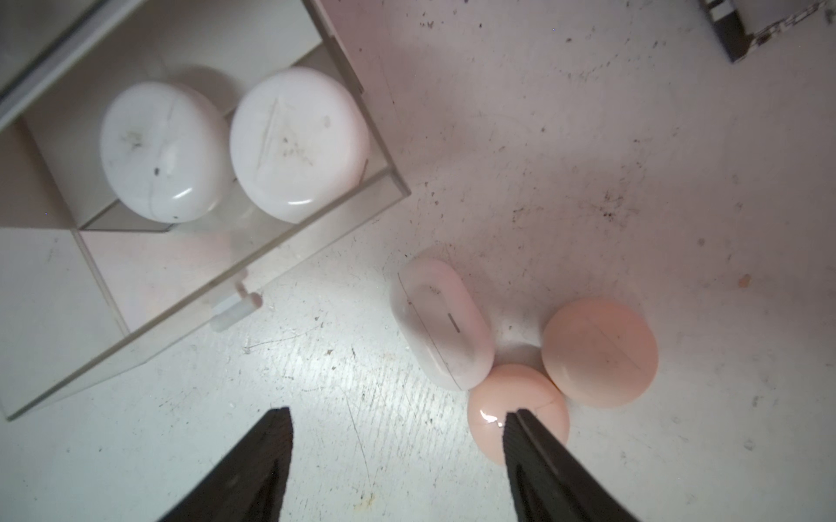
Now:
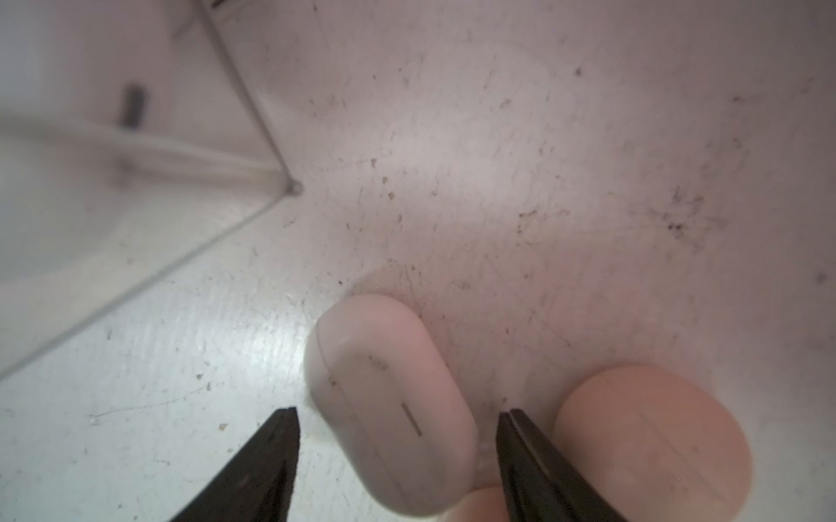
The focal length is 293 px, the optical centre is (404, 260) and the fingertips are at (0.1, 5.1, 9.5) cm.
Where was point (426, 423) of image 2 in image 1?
[462, 325]
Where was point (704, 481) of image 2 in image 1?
[626, 356]
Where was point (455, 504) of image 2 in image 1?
[480, 382]
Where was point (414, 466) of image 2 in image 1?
[455, 351]
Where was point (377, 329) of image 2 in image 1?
[433, 274]
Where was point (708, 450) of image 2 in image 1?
[628, 338]
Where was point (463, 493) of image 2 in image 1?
[485, 371]
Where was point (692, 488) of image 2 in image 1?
[619, 360]
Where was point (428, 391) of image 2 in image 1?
[463, 308]
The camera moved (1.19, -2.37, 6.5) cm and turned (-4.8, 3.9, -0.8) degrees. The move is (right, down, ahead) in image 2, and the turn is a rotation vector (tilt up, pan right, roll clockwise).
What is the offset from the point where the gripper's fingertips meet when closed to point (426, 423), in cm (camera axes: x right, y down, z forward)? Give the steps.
Match in image 1: (462, 325)
Lens distortion: small
Without the rotation = (462, 325) rotated by (4.8, -3.9, 0.8) degrees = (440, 300)
Shift in y = 300 - 423 = -123 px
Pixels from centre = 300 - 260 = 40 px
Depth = (focal length * move down - pixels from centre * move ahead) / shift = (293 * (-2.37) - 40 * 6.5) / (-123) = (-694.41 - 260) / (-123) = -954.41 / (-123) = 7.8 cm
Right of the camera ~ 0.6 cm
Down from the camera ~ 4.0 cm
From the fingertips = (right, down, depth) - fingertips = (0.6, 4.0, 7.8) - (0.1, 5.1, 9.5) = (0.5, -1.1, -1.7) cm
Between the fingers? maybe
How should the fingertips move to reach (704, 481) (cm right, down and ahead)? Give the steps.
Match in image 1: (626, 356)
Lens distortion: small
Without the rotation = (626, 356) rotated by (4.8, -3.9, 0.8) degrees = (590, 328)
Shift in y = 328 - 481 = -153 px
Pixels from centre = 328 - 260 = 68 px
Depth = (focal length * move down - pixels from centre * move ahead) / shift = (293 * (-2.37) - 68 * 6.5) / (-153) = (-694.41 - 442) / (-153) = -1136.41 / (-153) = 7.4 cm
Right of the camera ~ 7.6 cm
Down from the camera ~ 5.2 cm
From the fingertips = (right, down, depth) - fingertips = (7.6, 5.2, 7.4) - (0.1, 5.1, 9.5) = (7.5, 0.1, -2.1) cm
Between the fingers? no
